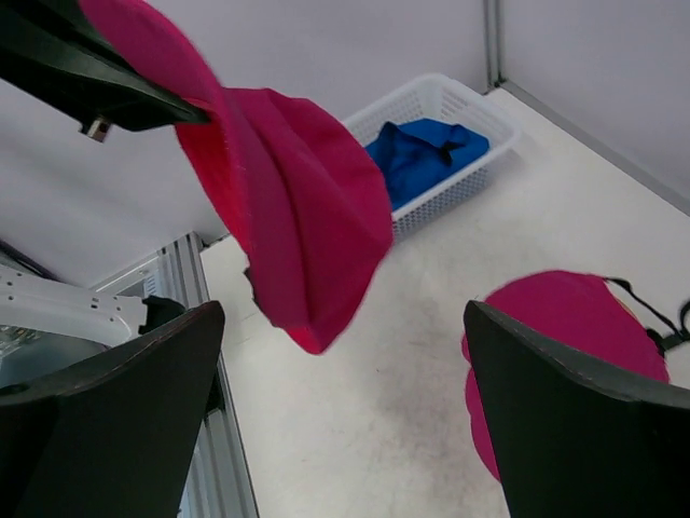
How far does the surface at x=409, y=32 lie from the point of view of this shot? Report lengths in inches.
About 30.1 in
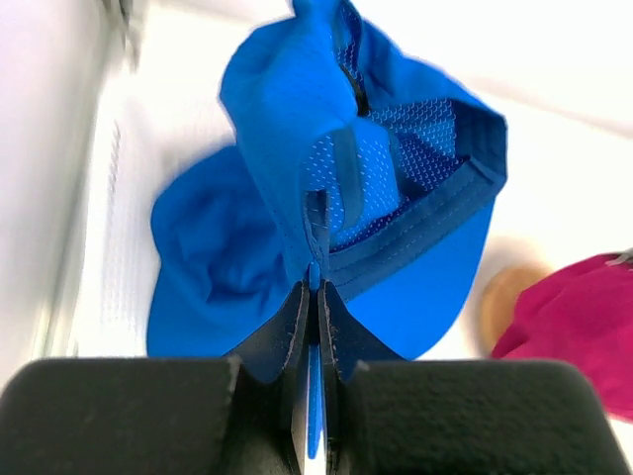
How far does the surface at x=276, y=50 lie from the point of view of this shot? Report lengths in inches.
About 6.6 in
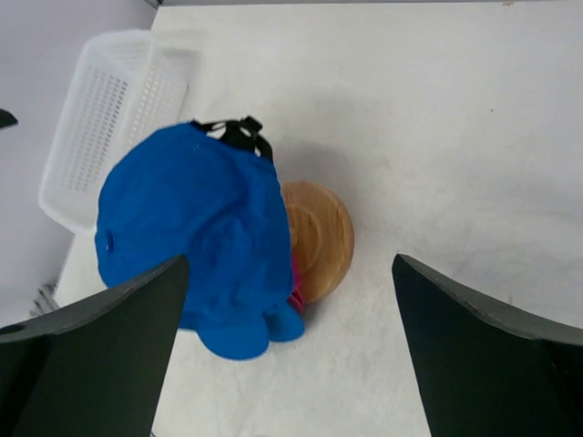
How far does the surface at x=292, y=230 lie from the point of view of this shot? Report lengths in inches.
About 16.9 in
